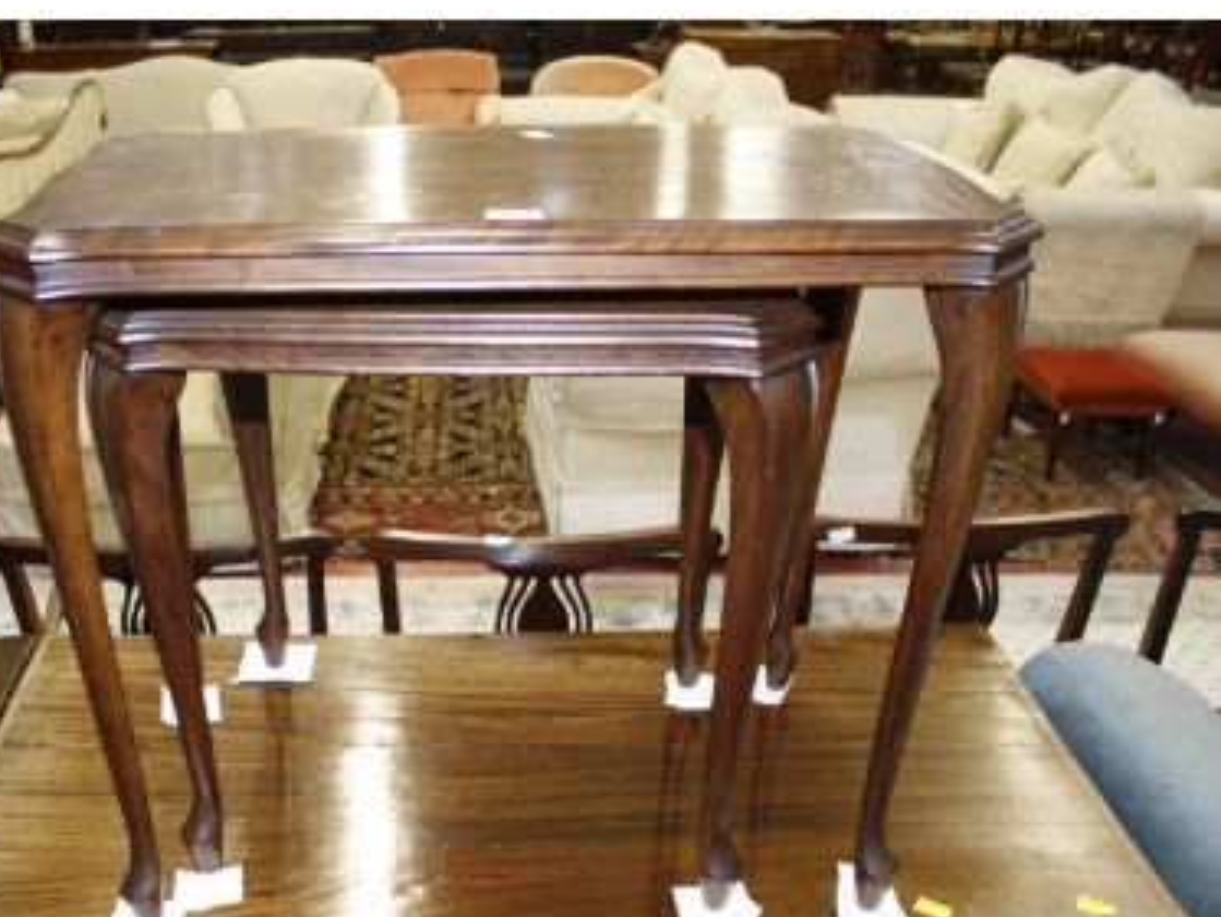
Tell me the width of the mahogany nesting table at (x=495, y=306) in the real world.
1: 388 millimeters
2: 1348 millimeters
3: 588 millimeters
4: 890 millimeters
3

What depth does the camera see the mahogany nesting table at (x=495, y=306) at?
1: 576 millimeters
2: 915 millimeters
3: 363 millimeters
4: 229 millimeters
2

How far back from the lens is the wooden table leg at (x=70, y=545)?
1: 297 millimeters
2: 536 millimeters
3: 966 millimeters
3

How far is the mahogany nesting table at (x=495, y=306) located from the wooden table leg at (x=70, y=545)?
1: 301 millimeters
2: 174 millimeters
1

